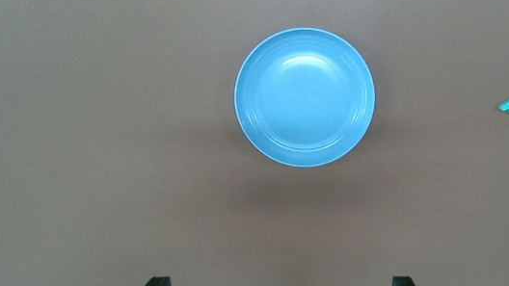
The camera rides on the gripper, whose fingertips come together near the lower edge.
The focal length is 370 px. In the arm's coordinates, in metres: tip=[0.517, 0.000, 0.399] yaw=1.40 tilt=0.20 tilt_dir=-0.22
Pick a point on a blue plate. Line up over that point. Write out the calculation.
Blue plate: at (305, 86)
Where the gripper would land: (302, 108)
Gap right in the image ≈ 0.006 m
Gap up in the image ≈ 0.032 m
Image right, in the arm's axes = (cos(yaw), sin(yaw)) = (cos(1.40), sin(1.40)) = (0.170, 0.985)
Image up, in the arm's axes = (-sin(yaw), cos(yaw)) = (-0.985, 0.170)
Move = gap right × image right + gap up × image up = 0.006 × (0.170, 0.985) + 0.032 × (-0.985, 0.170) = (-0.030, 0.011) m
New position = tip + move = (0.517, 0.000) + (-0.030, 0.011) = (0.487, 0.011) m
Distance to move = √((-0.030)² + 0.011²) = 0.032 m
Lined up before the move (within 0.02 m)? 0.032 ≥ 0.02, so no
